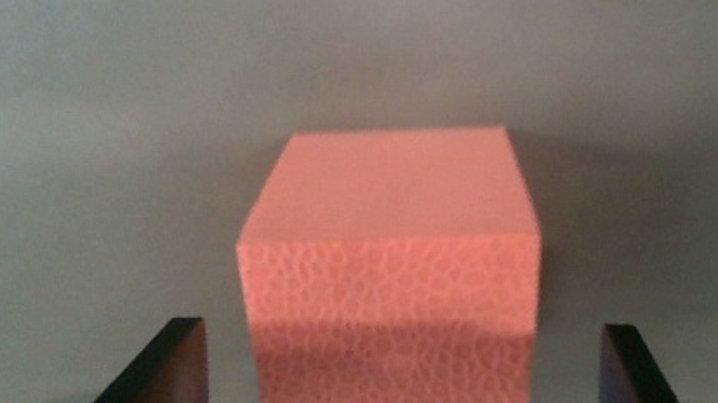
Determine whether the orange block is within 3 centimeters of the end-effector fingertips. No
